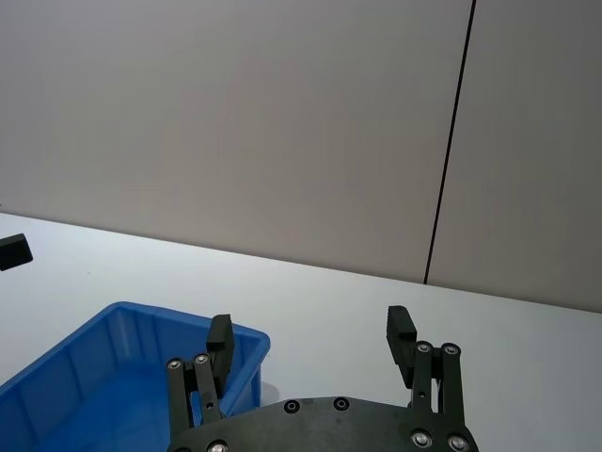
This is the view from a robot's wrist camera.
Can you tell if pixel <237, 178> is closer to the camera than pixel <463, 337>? No.
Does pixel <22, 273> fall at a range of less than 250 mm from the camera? No.
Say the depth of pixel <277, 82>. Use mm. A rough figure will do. ~517 mm.
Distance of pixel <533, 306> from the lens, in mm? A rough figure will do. ~506 mm.
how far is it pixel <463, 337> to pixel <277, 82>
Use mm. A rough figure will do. ~415 mm.
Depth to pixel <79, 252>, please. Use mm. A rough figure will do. ~622 mm.
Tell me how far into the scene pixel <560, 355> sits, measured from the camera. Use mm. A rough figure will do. ~428 mm.
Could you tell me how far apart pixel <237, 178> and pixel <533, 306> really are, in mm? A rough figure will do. ~471 mm.
